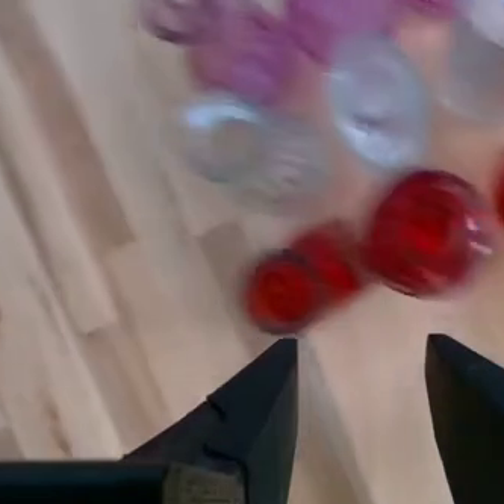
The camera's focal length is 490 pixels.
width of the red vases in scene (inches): 1.7
